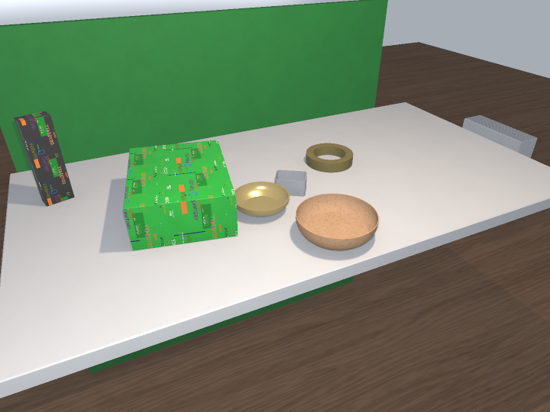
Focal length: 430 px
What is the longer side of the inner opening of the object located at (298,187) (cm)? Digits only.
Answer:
6.1
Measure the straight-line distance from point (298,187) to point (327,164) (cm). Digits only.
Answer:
12.7
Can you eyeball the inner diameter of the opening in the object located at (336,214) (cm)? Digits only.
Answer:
14.3
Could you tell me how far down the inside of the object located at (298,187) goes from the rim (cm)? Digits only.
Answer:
3.5
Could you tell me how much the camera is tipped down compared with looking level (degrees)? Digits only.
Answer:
32
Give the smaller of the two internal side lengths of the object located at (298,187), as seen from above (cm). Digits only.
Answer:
4.0
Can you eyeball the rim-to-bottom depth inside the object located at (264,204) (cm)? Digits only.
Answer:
2.3
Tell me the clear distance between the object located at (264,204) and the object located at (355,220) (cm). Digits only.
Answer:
3.2
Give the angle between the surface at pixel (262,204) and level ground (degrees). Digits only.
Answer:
0
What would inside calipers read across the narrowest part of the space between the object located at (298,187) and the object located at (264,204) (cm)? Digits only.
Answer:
0.6
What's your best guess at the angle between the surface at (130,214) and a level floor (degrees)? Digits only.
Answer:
90
